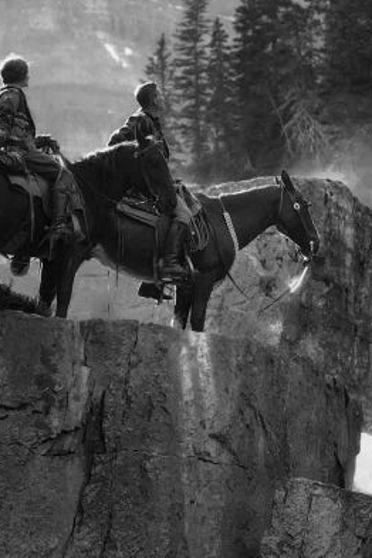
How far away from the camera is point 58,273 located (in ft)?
47.0

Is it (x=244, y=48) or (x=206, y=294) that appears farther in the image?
(x=244, y=48)

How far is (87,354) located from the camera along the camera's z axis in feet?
41.1

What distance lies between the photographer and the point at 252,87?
53529 millimetres

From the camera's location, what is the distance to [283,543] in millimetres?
12378

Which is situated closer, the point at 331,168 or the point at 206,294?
the point at 206,294

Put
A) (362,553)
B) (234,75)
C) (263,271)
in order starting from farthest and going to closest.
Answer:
(234,75) → (263,271) → (362,553)

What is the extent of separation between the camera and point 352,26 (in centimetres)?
5034

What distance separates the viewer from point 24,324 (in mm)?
12214

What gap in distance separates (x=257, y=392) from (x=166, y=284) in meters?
2.60

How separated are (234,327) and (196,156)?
3339cm

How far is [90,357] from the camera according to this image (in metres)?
12.5

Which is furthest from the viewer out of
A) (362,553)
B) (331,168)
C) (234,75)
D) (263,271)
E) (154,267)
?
(234,75)

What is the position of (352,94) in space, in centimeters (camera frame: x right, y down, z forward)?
(641, -708, 4974)

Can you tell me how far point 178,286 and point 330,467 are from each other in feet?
9.29

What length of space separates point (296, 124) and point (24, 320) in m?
39.5

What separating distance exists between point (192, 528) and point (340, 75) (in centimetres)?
3954

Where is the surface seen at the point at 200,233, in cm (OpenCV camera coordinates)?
(18, -54, 1555)

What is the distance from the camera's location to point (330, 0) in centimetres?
5345

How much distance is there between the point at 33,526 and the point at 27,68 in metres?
5.94

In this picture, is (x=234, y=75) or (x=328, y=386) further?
(x=234, y=75)

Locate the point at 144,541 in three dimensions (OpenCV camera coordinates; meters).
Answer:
(-0.38, 2.38, 12.08)

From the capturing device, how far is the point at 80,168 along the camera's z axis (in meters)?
15.2
